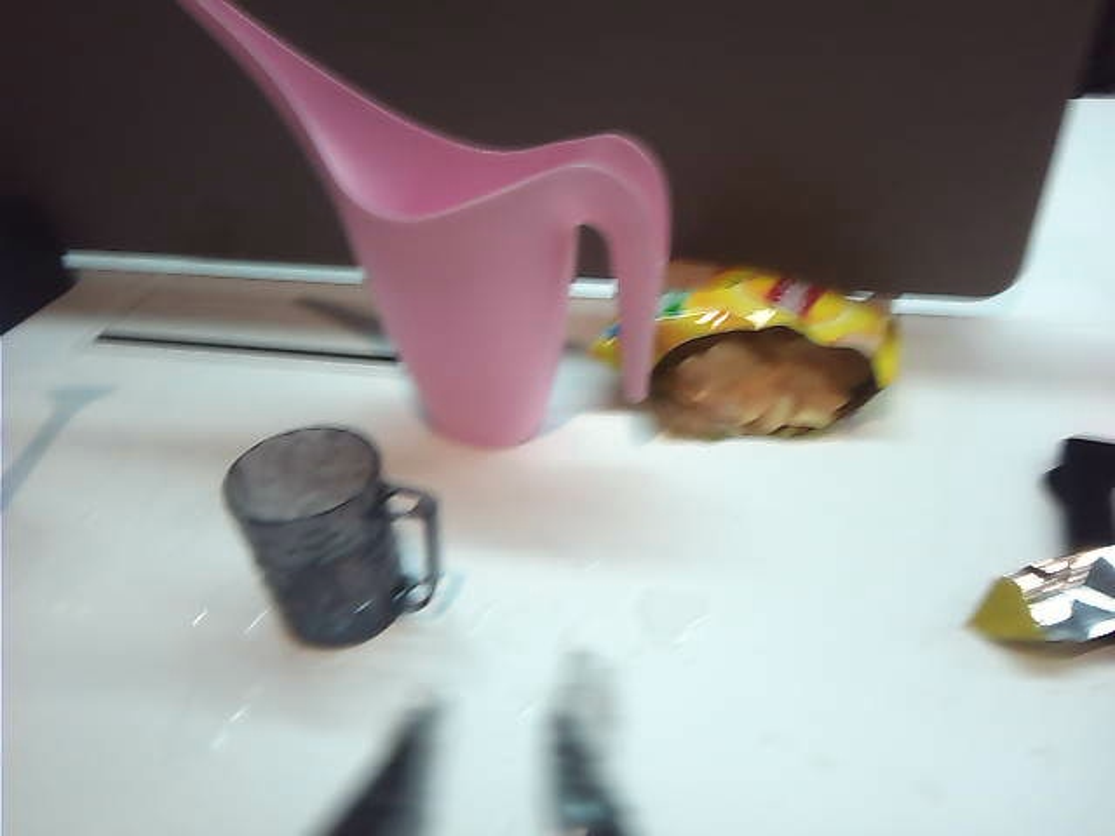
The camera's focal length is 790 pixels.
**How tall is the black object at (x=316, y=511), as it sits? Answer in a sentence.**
It's 10 centimetres tall.

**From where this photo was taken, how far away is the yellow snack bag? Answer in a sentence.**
That's 57 centimetres.

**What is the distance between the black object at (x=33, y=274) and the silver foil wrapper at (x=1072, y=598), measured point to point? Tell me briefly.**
About 87 centimetres.

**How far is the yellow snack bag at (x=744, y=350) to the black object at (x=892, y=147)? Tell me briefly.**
Just about 19 centimetres.

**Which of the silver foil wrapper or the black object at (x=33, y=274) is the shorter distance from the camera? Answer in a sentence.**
The silver foil wrapper is the nearer one.

